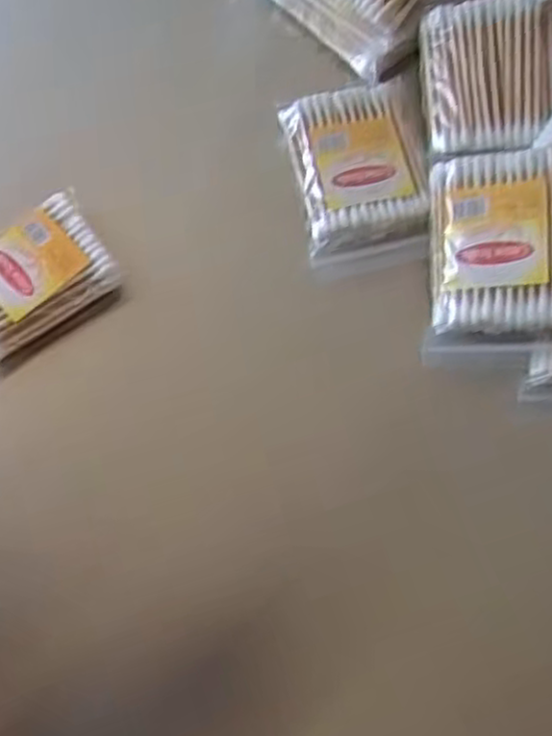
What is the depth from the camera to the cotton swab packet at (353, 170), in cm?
35.1
